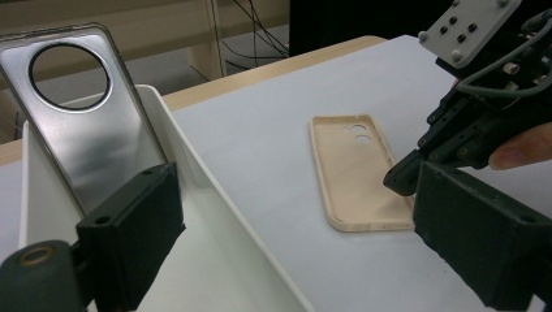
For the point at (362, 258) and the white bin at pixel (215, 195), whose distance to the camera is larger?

The point at (362, 258) is farther.

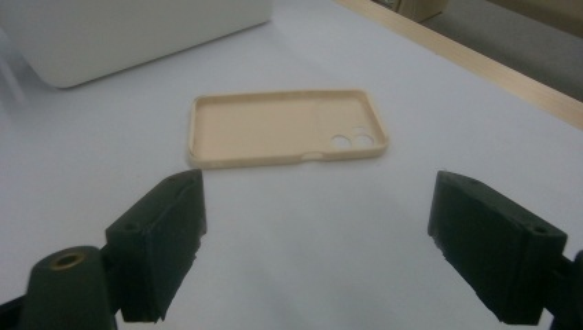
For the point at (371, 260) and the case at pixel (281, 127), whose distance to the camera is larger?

The case at pixel (281, 127) is farther.

